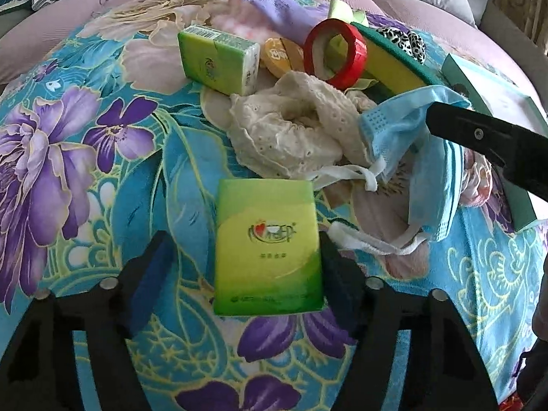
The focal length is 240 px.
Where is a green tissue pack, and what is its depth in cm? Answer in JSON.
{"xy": [267, 236], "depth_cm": 10.1}
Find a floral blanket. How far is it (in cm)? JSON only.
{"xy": [100, 151], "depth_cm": 15.3}
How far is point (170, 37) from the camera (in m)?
0.235
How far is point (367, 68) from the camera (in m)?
0.160
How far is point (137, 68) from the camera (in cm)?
20.7
